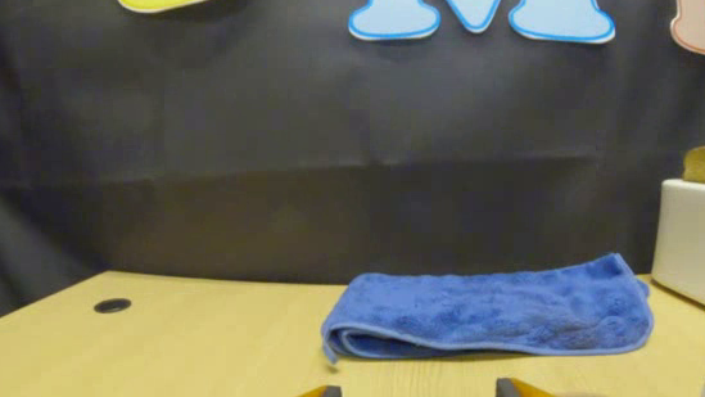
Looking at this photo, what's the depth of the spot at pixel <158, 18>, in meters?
0.572 meters.
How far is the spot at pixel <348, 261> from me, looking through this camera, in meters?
0.618 meters.
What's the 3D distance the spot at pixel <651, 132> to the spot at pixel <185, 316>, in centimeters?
74.4 centimeters.
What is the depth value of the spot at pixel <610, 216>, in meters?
0.540 meters.
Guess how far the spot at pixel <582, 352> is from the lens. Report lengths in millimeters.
336 millimeters.
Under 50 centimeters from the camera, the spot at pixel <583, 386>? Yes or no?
Yes.
